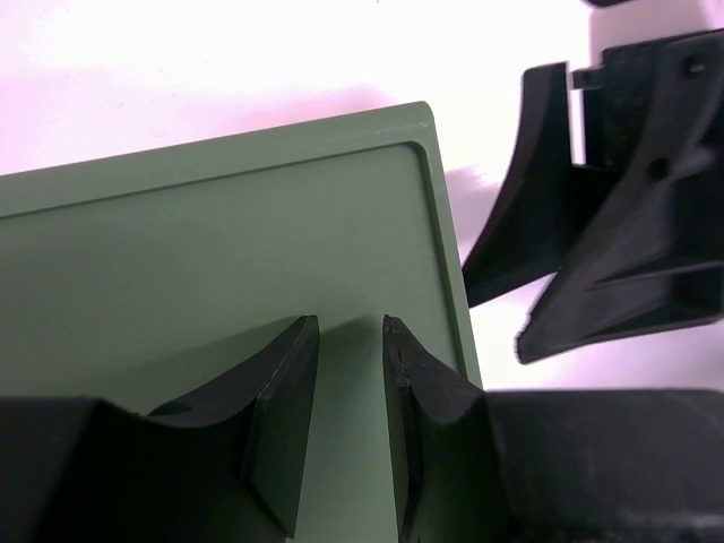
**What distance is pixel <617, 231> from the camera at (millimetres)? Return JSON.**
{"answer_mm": 151}

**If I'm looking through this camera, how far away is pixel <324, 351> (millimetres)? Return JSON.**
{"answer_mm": 149}

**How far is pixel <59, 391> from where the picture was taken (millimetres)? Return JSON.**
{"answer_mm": 130}

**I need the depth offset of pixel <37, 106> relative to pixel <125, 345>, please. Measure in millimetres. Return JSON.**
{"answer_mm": 158}

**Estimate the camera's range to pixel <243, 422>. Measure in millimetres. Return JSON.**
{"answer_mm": 64}

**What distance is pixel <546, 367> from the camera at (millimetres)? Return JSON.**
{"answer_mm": 366}

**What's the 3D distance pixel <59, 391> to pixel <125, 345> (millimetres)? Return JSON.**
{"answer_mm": 23}

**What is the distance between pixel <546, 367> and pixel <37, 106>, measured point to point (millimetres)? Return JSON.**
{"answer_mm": 420}

